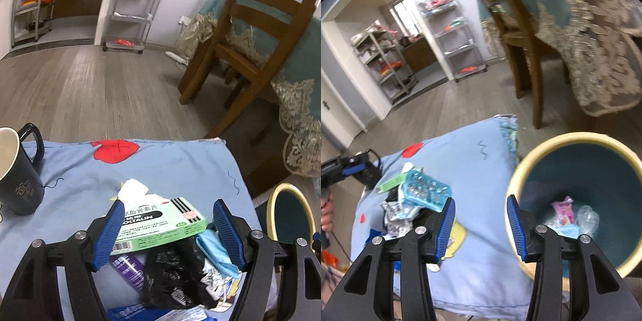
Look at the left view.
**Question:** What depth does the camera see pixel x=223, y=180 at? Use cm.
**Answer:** The camera is 32.4 cm from pixel x=223, y=180.

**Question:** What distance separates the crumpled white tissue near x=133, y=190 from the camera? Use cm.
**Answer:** The depth is 24.2 cm.

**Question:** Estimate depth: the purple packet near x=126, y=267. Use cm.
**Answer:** I'd say 17.2 cm.

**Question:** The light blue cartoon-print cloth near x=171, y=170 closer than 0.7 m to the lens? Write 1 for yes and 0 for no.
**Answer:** 1

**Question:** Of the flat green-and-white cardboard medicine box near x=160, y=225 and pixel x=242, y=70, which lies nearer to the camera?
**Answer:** The nearer one is the flat green-and-white cardboard medicine box near x=160, y=225.

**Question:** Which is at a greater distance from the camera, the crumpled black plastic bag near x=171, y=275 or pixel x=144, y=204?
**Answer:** That would be pixel x=144, y=204.

